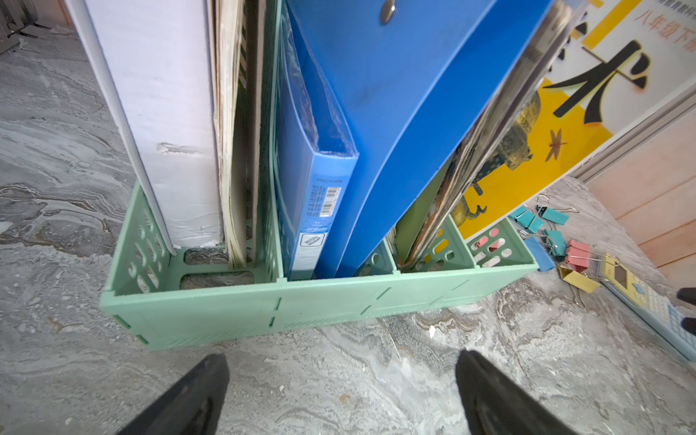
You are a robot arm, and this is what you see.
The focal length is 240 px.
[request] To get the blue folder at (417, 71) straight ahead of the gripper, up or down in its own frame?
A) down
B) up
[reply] B
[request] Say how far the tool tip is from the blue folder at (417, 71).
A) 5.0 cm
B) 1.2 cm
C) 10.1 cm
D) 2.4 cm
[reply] C
